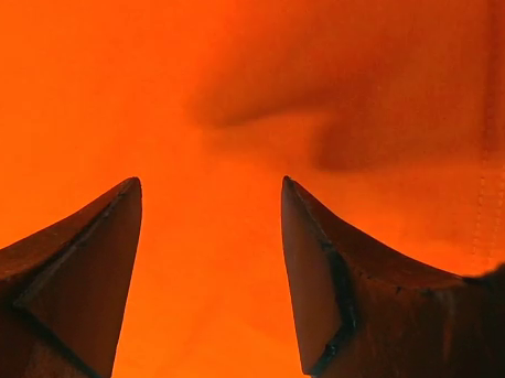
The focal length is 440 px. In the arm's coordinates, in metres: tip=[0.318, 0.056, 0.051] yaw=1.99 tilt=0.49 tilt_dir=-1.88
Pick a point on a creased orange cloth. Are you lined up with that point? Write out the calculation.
Creased orange cloth: pixel (210, 36)
Where the gripper would land: (248, 132)
Offset right in the image ~ -0.016 m
Offset up in the image ~ 0.040 m
Image right, in the arm's axes = (cos(yaw), sin(yaw)) = (cos(1.99), sin(1.99)) = (-0.407, 0.913)
Image up, in the arm's axes = (-sin(yaw), cos(yaw)) = (-0.913, -0.407)
Move = offset right * image right + offset up * image up = -0.016 * (-0.407, 0.913) + 0.040 * (-0.913, -0.407) = (-0.030, -0.031) m
New position = tip + move = (0.318, 0.056) + (-0.030, -0.031) = (0.288, 0.025) m
Length of the move = sqrt((-0.030)**2 + (-0.031)**2) = 0.043 m
Lined up (within 0.02 m)? 0.043 >= 0.02, so no
